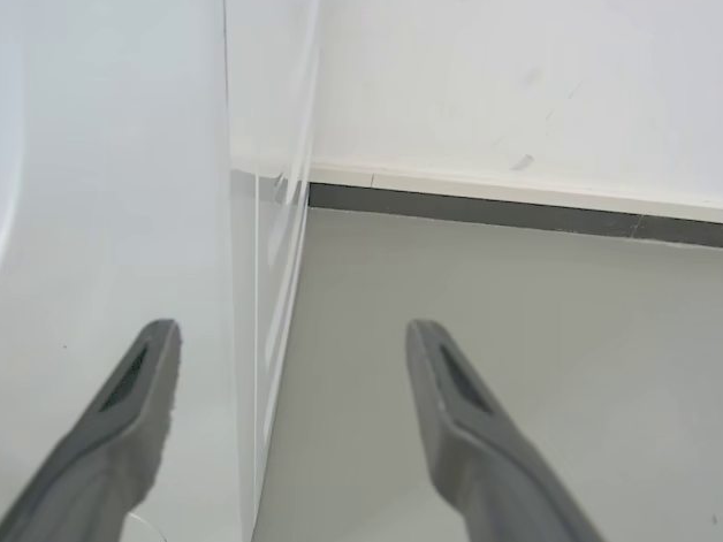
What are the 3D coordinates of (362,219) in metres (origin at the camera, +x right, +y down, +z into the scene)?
(-0.002, -0.083, 0.921)

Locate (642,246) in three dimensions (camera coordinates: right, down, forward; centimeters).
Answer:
(42.4, -3.6, 92.2)

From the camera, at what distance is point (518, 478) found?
76 mm

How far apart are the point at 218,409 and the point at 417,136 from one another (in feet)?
2.119

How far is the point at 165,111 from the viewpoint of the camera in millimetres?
181

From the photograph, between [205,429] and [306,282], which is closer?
[205,429]

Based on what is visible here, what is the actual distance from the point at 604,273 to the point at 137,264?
0.769 metres

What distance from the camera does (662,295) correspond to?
0.829 meters

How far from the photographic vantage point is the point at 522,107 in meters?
0.814

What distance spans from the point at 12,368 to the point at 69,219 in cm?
11.5

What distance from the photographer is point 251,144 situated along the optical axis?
0.240 m

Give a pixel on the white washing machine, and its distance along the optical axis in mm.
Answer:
(69,128), 185 mm

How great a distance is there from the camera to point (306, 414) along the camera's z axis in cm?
60.9

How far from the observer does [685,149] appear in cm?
84.0

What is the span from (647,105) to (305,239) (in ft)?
1.612

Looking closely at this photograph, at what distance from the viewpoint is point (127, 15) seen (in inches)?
6.41

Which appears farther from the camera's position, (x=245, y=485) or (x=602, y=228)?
(x=602, y=228)

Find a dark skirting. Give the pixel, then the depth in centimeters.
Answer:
[530, 213], 91.5 centimeters

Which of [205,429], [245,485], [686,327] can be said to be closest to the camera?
[205,429]
